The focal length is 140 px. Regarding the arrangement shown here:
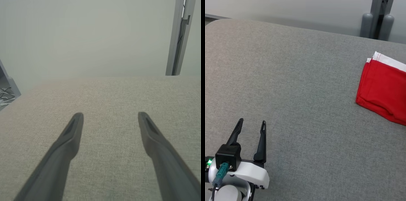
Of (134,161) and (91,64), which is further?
(91,64)

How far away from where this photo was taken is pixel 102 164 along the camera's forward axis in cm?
17.9

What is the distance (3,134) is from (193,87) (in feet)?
1.360

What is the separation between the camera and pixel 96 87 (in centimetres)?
37.3

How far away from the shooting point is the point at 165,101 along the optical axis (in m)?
0.268

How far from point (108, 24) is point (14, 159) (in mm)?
590

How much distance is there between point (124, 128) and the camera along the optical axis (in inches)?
8.84

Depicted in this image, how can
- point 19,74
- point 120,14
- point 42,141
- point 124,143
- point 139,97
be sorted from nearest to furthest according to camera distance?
point 124,143
point 42,141
point 139,97
point 120,14
point 19,74

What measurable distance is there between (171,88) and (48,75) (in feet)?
2.265

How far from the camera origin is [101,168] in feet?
0.576

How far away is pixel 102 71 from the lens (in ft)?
2.373

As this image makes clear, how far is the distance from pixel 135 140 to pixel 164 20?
55.3cm

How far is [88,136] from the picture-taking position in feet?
0.733

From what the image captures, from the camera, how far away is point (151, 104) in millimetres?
265

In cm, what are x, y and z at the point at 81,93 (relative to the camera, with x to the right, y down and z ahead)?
(-4.8, -1.8, 35.7)

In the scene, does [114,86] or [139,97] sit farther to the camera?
[114,86]

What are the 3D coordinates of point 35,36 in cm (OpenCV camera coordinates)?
(-31.5, -31.2, 70.3)

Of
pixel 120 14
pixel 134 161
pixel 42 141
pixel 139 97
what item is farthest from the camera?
pixel 120 14

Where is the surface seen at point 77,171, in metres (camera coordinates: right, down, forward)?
(-0.030, 0.093, 0.178)

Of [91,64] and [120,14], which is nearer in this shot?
[120,14]

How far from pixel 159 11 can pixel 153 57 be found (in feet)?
0.600

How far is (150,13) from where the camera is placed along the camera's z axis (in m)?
0.540

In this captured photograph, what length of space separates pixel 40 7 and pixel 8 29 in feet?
0.721
